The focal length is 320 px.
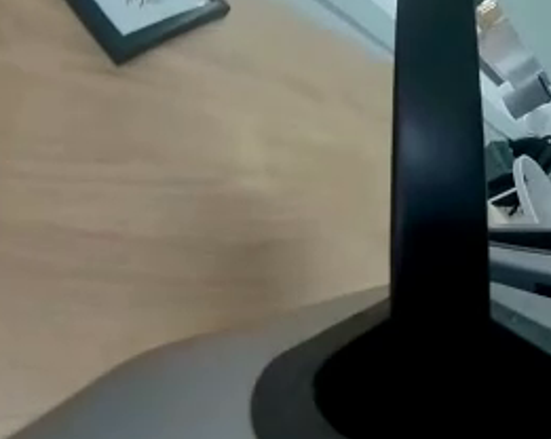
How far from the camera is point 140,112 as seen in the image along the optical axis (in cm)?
27.1

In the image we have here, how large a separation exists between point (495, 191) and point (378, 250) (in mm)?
1415

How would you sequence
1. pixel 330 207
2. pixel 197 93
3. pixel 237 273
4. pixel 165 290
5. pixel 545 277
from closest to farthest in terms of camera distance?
pixel 545 277 → pixel 165 290 → pixel 237 273 → pixel 197 93 → pixel 330 207

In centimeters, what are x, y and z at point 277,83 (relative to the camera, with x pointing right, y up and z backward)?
(-0.5, 15.6, -36.7)

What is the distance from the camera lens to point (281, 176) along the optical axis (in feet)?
1.075

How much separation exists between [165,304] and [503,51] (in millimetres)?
1969

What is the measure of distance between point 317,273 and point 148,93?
8.44 inches

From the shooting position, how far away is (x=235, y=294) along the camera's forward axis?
26.6 centimetres

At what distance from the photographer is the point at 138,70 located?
0.279 m

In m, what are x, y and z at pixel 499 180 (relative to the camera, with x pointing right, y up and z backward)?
(1.102, 0.150, -1.346)

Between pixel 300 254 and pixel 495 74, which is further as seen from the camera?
pixel 495 74

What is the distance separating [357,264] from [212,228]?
15.0 cm

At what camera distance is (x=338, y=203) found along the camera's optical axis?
1.162 ft

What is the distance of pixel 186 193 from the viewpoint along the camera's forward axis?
0.274m

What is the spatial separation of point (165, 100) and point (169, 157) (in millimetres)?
54

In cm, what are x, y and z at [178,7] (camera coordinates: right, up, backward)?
(-11.8, 20.4, -30.6)

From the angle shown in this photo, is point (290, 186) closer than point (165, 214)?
No

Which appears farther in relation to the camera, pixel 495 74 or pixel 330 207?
pixel 495 74

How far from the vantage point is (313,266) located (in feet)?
1.018

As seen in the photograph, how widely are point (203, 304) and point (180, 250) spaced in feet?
0.136

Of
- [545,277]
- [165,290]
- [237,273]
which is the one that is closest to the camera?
[545,277]

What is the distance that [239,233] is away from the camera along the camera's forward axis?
286 millimetres

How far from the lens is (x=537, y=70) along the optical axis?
4.240 feet
